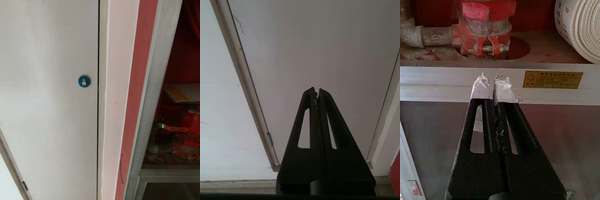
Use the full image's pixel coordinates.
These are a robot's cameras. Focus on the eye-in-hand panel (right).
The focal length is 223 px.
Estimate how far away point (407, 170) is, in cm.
57.3
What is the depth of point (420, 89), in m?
0.393
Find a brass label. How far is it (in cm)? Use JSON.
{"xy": [552, 79], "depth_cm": 35.9}
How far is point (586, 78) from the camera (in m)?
0.355
